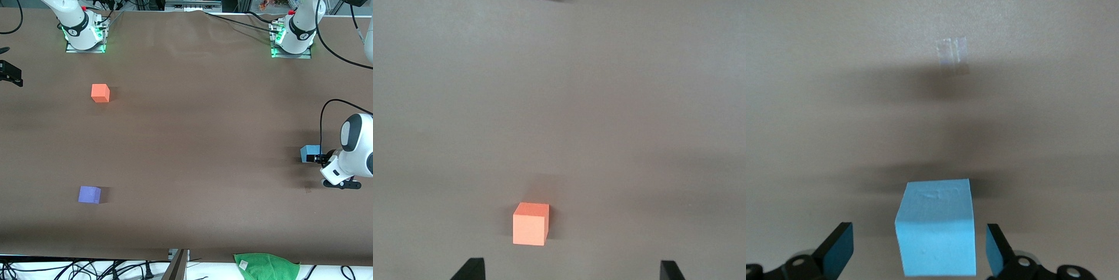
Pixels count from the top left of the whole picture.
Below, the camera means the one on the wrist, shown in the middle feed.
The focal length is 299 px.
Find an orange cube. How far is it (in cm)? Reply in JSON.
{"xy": [532, 224], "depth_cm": 56.6}
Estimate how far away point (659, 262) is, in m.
0.658
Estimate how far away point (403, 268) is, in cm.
65.8
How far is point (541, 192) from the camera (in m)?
0.610
